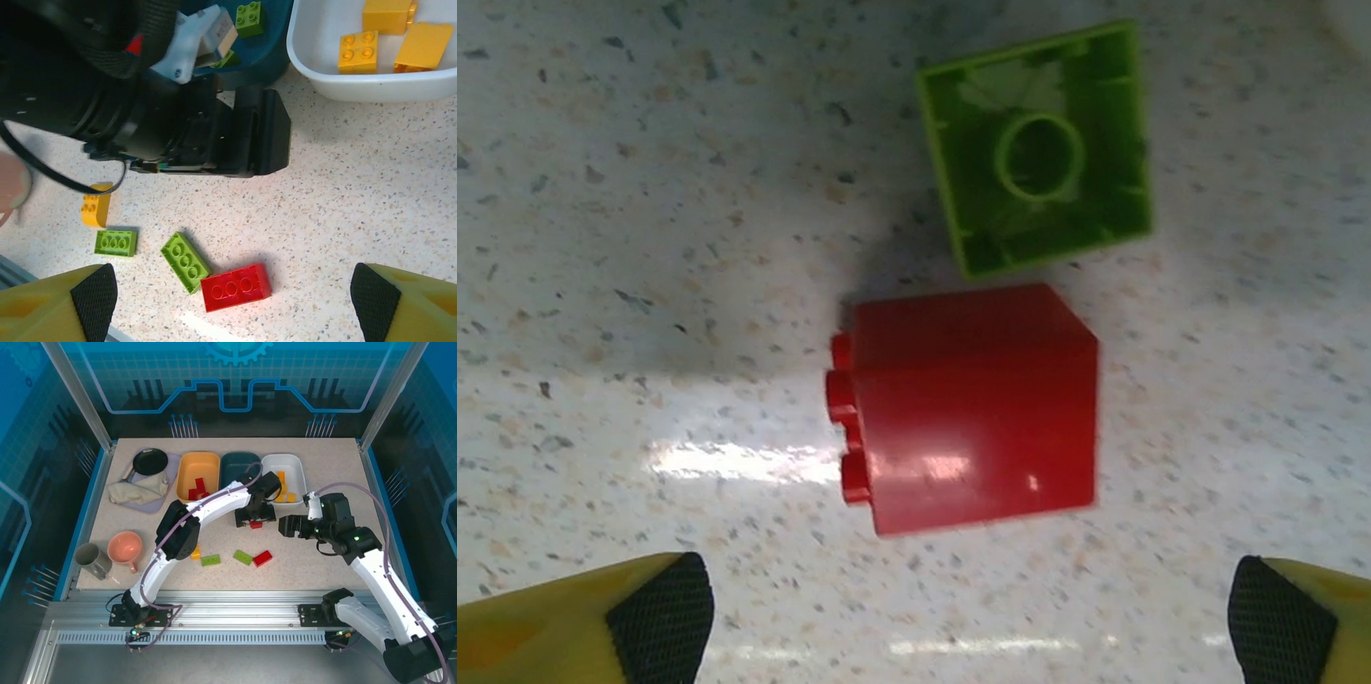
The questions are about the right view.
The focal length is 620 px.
<question>From this photo, how wide is the small red plastic cube brick near column 969, row 408?</question>
<answer>1.6in</answer>
<question>What's the distance from my viewpoint to the small red plastic cube brick near column 969, row 408?</question>
<answer>3.7in</answer>
<question>Looking at this photo, what's the depth of the light green square plastic brick near column 1037, row 147?</question>
<answer>3.9in</answer>
